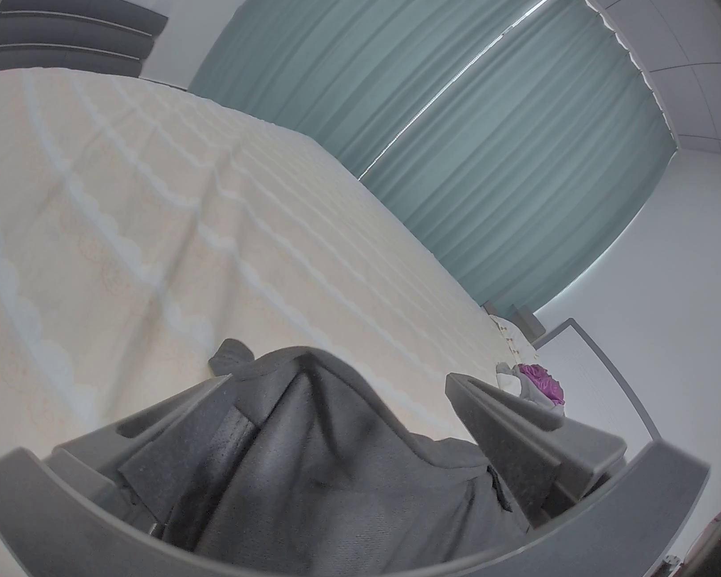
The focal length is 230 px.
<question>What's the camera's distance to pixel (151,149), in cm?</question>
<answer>15.7 cm.</answer>
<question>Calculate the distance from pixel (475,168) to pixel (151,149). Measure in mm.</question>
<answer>1548 mm.</answer>
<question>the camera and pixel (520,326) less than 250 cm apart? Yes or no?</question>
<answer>Yes.</answer>
